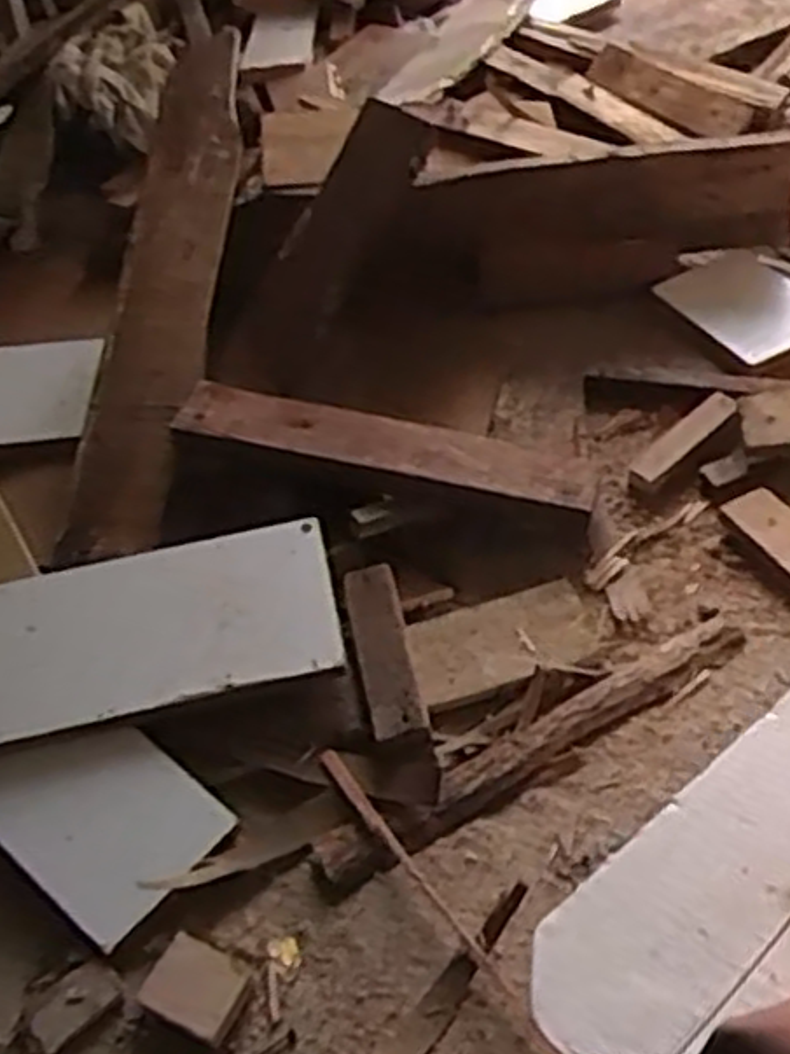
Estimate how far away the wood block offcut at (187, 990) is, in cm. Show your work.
Edge pixels: (152, 965), (240, 1013)
True size ≈ 5.5 cm
Apparent size = √((240 - 152)² + (1013 - 965)²) = 100 px
Focal length ≈ 1140 px
Depth = focal length · true size / apparent size = 1140 · 5.5 / 100 = 62.7 cm
